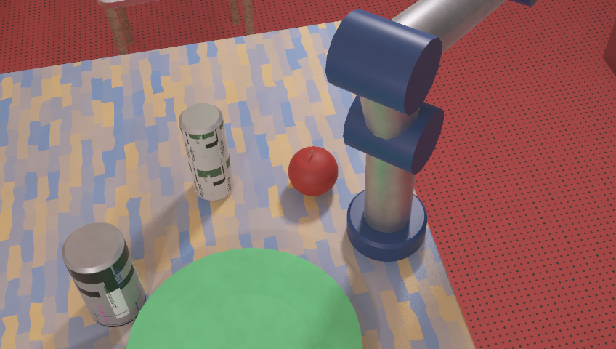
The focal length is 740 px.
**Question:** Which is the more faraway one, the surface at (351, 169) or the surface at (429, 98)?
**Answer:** the surface at (429, 98)

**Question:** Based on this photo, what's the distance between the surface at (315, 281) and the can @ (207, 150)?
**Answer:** about 20.3 cm

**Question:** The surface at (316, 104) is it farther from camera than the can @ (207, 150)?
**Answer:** yes

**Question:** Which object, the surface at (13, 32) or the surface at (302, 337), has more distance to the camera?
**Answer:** the surface at (13, 32)

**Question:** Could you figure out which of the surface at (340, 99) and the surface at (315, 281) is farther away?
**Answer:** the surface at (340, 99)

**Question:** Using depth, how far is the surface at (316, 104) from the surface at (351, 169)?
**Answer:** about 13.6 cm

